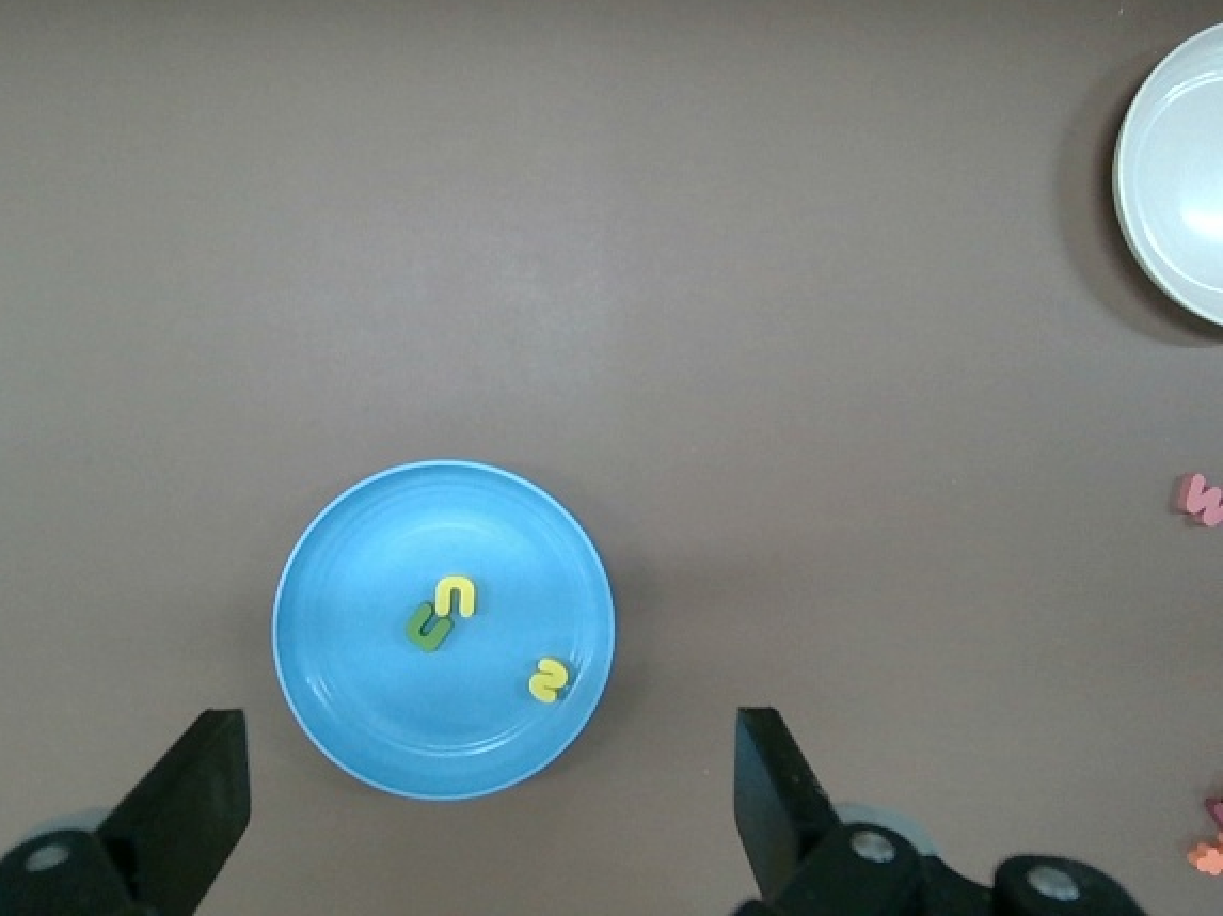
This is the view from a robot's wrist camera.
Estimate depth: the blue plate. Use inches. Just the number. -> 19.6
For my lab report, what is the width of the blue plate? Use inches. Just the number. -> 7.8
